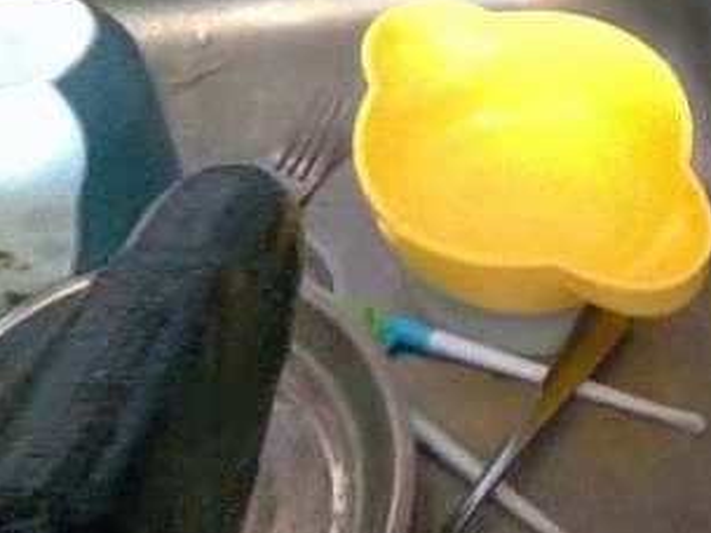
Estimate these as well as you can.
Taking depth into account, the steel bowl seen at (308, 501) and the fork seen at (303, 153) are 13 centimetres apart.
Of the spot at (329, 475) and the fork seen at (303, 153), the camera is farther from the fork seen at (303, 153).
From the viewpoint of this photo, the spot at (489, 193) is 29 centimetres away.
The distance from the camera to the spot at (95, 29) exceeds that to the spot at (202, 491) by 21 centimetres.
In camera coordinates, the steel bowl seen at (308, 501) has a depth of 29 centimetres.
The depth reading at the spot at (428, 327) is 31 centimetres.
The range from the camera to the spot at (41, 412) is 7 centimetres.
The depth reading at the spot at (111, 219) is 30 centimetres.
